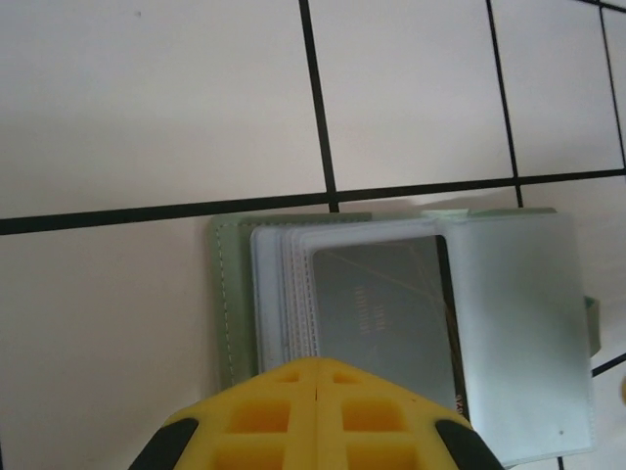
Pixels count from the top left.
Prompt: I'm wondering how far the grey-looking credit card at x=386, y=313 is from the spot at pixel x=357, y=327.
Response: about 0.012 meters

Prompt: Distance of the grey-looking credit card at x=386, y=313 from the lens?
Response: about 0.126 meters

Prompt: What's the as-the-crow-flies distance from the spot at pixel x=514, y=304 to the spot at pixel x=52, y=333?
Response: about 0.148 meters

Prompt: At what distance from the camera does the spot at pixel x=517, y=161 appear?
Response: about 0.180 meters

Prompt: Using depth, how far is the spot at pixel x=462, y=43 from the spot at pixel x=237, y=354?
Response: about 0.159 meters

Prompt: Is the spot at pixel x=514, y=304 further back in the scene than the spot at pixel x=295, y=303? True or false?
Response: true

